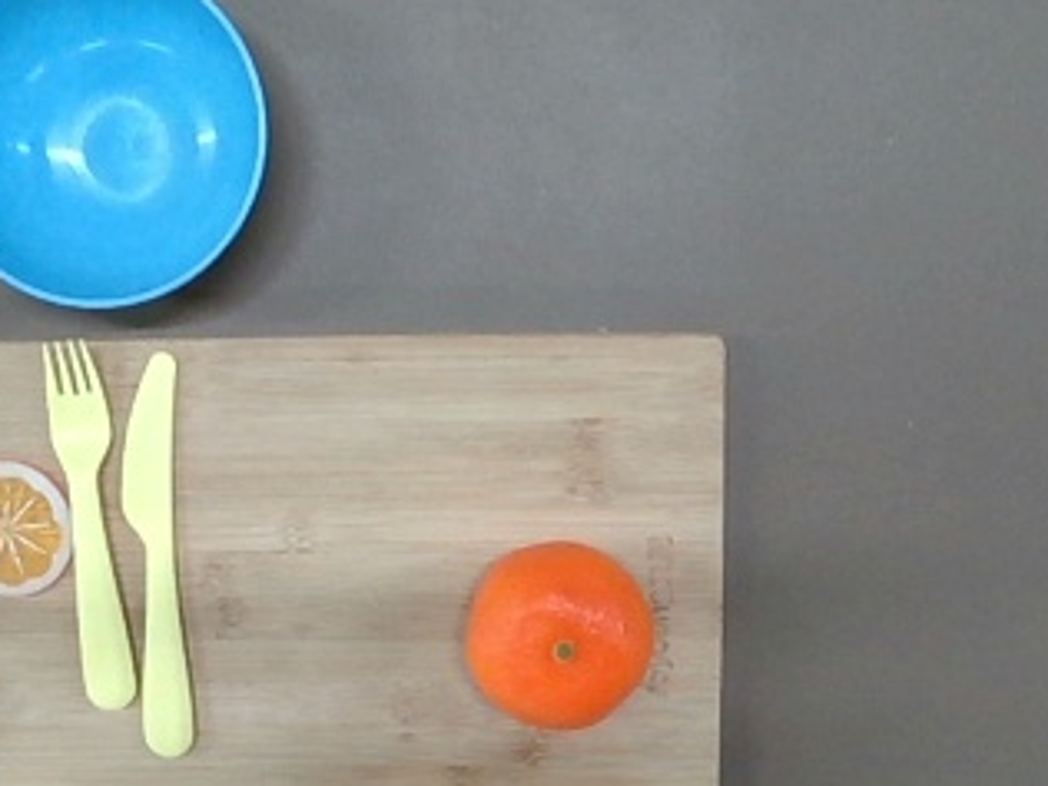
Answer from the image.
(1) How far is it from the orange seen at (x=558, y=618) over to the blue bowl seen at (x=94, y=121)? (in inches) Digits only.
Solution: 10.8
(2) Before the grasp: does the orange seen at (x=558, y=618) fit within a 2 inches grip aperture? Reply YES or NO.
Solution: NO
